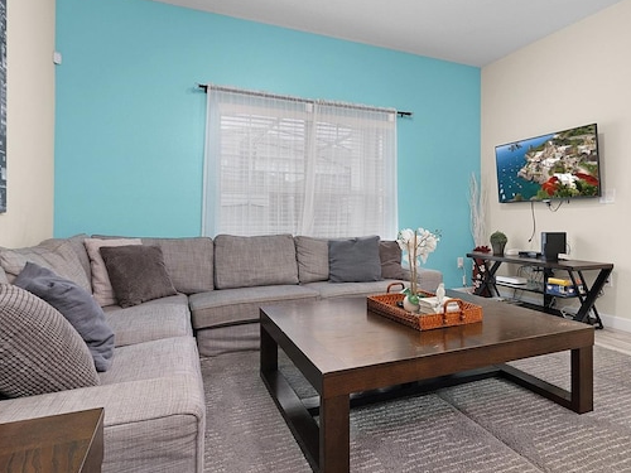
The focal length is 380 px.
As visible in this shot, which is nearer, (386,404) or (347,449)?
(347,449)

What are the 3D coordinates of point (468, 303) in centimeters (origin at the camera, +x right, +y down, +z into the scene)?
(84, 36, 205)

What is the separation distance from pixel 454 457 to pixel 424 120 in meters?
3.63

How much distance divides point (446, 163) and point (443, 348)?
3363 millimetres

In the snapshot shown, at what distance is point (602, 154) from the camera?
3.27m

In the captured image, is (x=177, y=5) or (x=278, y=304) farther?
(x=177, y=5)

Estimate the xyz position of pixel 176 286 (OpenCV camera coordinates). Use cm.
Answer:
(-106, 38, 300)

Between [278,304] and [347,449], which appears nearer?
[347,449]

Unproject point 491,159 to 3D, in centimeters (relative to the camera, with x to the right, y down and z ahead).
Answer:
(209, -92, 444)

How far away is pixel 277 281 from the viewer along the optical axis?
321 cm

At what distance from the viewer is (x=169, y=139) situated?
342cm

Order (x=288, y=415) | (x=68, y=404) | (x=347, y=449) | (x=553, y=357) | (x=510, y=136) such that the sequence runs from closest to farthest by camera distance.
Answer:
1. (x=68, y=404)
2. (x=347, y=449)
3. (x=288, y=415)
4. (x=553, y=357)
5. (x=510, y=136)

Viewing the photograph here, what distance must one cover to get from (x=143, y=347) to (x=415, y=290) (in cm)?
129

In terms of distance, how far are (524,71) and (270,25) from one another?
2699 mm

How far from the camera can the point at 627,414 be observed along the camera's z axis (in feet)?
5.68

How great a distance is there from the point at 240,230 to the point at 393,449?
2.44 metres

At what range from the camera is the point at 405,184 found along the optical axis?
4.23 m

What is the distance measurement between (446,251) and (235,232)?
2.43 metres

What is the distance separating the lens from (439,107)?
14.3 ft

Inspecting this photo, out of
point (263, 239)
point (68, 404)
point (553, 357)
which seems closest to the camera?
point (68, 404)

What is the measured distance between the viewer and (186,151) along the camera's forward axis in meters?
3.46

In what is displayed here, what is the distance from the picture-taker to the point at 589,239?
3.38m

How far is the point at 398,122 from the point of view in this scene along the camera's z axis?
417 centimetres
